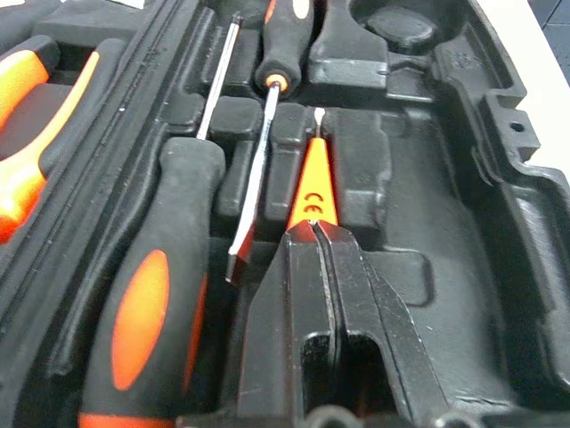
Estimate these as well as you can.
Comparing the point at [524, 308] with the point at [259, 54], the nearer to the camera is the point at [524, 308].
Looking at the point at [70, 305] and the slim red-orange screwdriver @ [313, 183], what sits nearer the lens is the point at [70, 305].
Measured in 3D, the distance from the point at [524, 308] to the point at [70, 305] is 12.3 cm.
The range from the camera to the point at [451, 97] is 14.6 cm.
